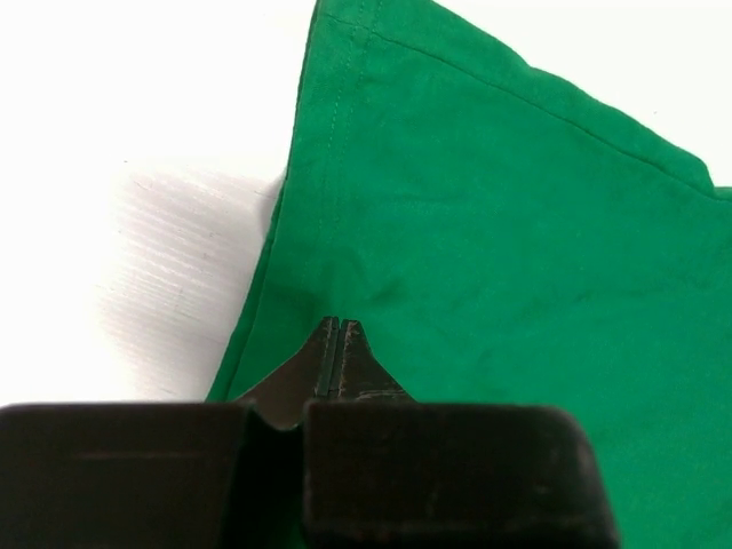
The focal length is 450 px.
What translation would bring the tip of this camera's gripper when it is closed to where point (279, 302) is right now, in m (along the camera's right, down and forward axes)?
(-0.027, -0.007, 0.036)

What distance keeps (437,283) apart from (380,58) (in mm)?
92

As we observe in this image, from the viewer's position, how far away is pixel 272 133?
0.169m

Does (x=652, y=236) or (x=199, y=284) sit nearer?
(x=199, y=284)

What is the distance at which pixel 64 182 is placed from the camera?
0.163 metres

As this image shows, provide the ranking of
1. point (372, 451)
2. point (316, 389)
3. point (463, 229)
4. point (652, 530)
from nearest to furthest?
point (372, 451) < point (316, 389) < point (463, 229) < point (652, 530)

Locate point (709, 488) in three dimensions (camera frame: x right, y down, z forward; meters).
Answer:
(0.194, 0.116, 0.245)

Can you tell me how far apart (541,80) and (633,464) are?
0.654 ft

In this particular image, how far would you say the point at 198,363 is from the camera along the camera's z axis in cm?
18.8

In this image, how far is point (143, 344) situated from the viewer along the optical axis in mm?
183

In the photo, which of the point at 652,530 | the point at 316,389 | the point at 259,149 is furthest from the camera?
the point at 652,530

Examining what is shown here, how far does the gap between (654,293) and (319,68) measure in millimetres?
184

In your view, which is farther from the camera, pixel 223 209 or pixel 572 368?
pixel 572 368

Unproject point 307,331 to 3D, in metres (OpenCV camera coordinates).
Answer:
(-0.021, 0.022, 0.189)

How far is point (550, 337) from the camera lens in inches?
8.24

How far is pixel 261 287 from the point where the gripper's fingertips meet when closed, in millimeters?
50

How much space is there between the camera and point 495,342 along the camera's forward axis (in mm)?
204

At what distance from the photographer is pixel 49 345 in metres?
0.178

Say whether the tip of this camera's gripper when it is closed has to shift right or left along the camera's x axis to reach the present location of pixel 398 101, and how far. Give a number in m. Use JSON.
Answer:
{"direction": "right", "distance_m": 0.021}

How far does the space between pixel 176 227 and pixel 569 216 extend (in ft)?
0.540

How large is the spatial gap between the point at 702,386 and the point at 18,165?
322 mm

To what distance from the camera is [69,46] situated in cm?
15.2

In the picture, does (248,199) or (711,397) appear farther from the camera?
(711,397)

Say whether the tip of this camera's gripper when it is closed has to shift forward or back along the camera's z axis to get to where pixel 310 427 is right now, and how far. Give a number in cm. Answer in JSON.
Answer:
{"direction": "back", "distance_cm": 11.0}

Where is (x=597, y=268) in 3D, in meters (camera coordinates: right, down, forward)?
(0.110, -0.005, 0.204)

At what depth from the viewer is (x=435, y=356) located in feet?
0.661

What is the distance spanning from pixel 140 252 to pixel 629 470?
26.1 centimetres
